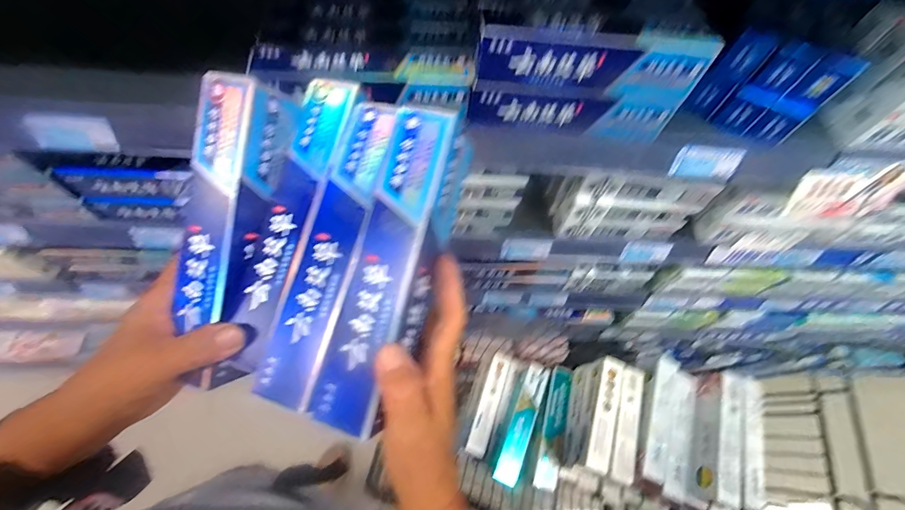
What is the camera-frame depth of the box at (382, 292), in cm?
27.8
